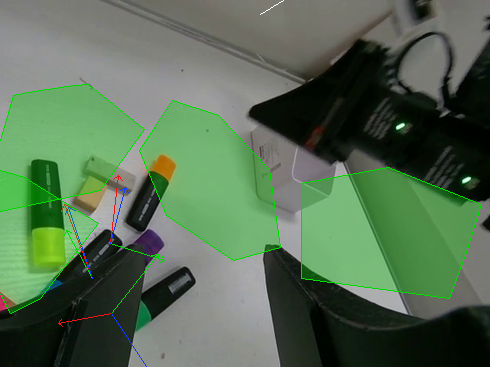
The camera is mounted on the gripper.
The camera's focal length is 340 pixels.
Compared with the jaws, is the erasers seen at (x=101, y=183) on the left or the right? Left, I think.
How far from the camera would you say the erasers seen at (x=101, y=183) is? Somewhere near 35.7 cm.
